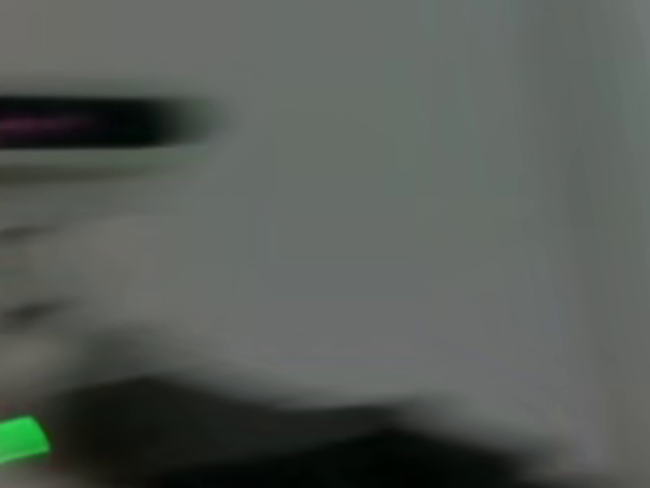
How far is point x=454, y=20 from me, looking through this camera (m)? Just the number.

0.808

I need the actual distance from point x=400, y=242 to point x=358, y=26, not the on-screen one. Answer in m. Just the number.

0.139

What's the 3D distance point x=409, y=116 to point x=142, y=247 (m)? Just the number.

0.182

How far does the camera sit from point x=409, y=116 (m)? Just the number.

0.809

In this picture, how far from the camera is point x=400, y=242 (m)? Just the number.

0.820

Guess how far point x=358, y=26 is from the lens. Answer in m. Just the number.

0.793

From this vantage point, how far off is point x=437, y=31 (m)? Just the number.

0.806

